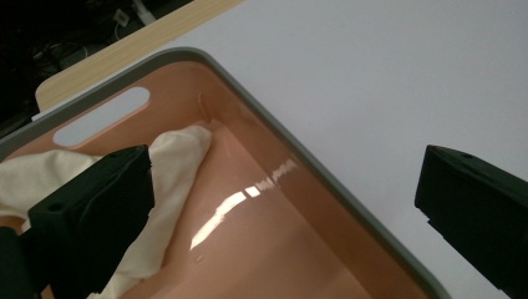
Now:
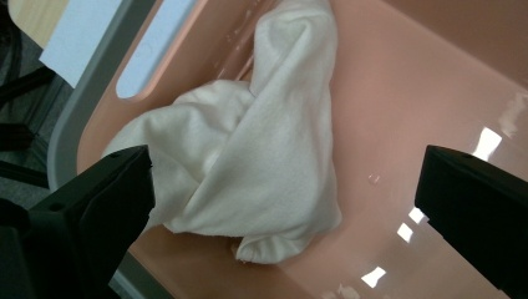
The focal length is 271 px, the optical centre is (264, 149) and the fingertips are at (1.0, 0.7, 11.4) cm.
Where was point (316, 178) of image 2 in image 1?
[146, 232]
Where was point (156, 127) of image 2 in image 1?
[58, 160]
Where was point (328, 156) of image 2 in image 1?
[162, 220]
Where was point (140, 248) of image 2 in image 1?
out of view
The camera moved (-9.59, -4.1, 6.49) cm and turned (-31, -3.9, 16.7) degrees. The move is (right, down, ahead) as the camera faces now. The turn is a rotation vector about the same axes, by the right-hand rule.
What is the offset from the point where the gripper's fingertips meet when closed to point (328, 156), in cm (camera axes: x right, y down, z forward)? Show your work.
Same point in image 1: (162, 220)
Lens distortion: small
With the camera's turn undone = (162, 220) rotated by (31, 3.9, -16.7) degrees = (187, 95)
Parallax in x = 187 - 328 = -141 px
Pixels from centre = 187 - 264 = -77 px
Depth = (focal length * move right - pixels from centre * move ahead) / parallax = (271 * (-9.59) - (-77) * 6.49) / (-141) = (-2598.89 - (-499.73)) / (-141) = -2099.16 / (-141) = 14.9 cm
Right of the camera = (x - centre x) * depth / focal length = (328 - 264) * 14.9 / 271 = 3.5 cm
Down from the camera = (y - centre y) * depth / focal length = (156 - 149) * 14.9 / 271 = 0.4 cm
Offset = (right, down, depth) - fingertips = (3.5, 0.4, 14.9) - (1.0, 0.7, 11.4) = (2.5, -0.3, 3.5) cm
Is that point where the fingertips would close? no
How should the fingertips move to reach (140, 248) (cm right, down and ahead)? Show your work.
Same point in image 1: out of view, so can't triangulate
Estimated depth ≈ 13.5 cm
Right of the camera = (x - centre x) * depth / focal length = (140 - 264) * 13.5 / 271 = -6.2 cm
Down from the camera = (y - centre y) * depth / focal length = (248 - 149) * 13.5 / 271 = 4.9 cm
Offset = (right, down, depth) - fingertips = (-6.2, 4.9, 13.5) - (1.0, 0.7, 11.4) = (-7.2, 4.2, 2.1) cm
Is that point where the fingertips would close? no
